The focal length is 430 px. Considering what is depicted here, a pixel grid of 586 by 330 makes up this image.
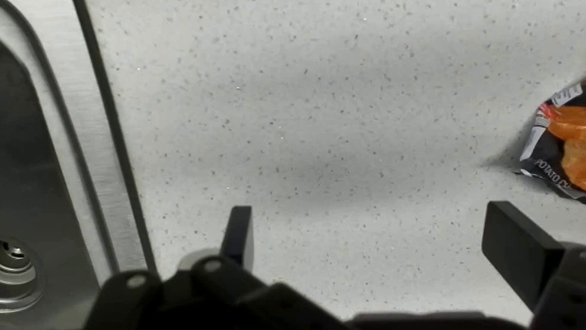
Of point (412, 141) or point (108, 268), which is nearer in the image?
point (412, 141)

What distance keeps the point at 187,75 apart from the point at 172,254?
0.481 feet

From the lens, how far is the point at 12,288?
0.517 meters

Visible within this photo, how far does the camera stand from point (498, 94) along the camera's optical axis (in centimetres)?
31.5

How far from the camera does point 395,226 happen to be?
35.6cm

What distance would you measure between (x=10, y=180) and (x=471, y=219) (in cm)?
45.2

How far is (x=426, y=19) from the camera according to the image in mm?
288

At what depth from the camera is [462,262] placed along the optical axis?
379mm

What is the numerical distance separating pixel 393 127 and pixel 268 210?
11.4 centimetres

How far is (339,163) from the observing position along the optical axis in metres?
0.327

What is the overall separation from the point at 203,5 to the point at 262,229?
0.563ft

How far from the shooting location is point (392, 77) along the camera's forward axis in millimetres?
302

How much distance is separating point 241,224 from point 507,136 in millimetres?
261

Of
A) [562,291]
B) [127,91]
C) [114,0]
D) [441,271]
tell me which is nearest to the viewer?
[562,291]

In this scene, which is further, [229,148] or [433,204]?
[433,204]

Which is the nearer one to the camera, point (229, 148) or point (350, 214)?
point (229, 148)

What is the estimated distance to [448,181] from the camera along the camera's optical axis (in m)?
0.342

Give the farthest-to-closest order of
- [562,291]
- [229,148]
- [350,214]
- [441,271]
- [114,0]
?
1. [441,271]
2. [350,214]
3. [229,148]
4. [114,0]
5. [562,291]

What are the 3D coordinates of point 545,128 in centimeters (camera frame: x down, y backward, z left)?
(-2.5, -30.7, -17.9)

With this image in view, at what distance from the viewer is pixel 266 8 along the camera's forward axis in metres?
0.276

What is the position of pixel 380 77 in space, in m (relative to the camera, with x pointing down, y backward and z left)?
(-0.061, -0.301, -0.061)

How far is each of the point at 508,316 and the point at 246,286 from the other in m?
0.397

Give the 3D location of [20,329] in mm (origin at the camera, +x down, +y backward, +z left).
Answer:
(202, -524, 335)
